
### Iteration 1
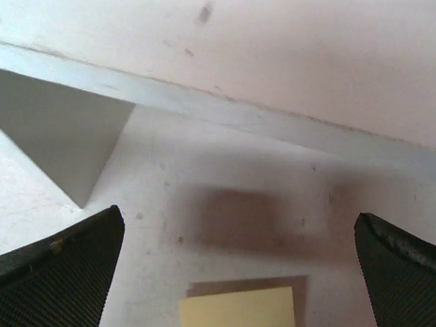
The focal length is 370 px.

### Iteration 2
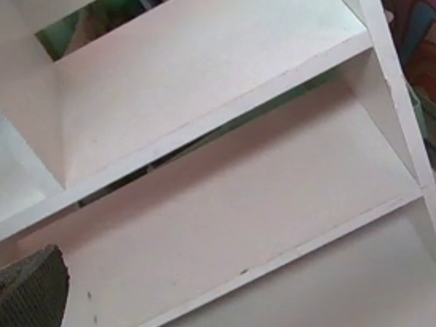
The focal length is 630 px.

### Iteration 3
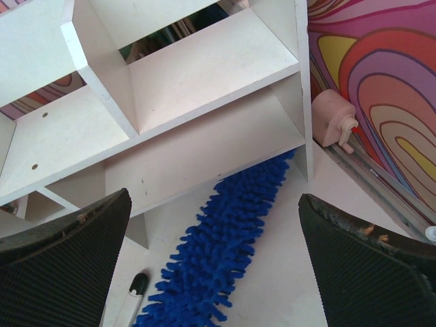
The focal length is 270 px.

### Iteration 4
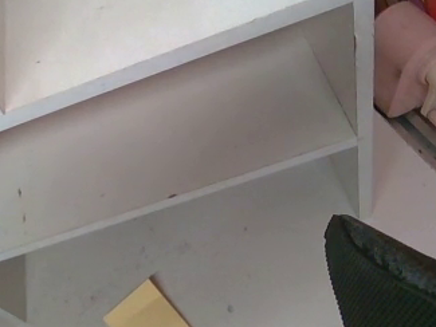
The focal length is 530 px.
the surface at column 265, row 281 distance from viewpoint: 44.6 cm
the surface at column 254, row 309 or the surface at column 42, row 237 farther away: the surface at column 254, row 309
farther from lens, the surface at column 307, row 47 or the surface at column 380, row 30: the surface at column 380, row 30
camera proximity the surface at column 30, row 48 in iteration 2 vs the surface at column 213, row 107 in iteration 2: the surface at column 213, row 107 in iteration 2
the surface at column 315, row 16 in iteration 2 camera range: 35.3 cm
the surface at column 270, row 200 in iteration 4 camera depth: 48.6 cm
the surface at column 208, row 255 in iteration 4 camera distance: 47.0 cm
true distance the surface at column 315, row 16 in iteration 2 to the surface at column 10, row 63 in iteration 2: 17.0 cm
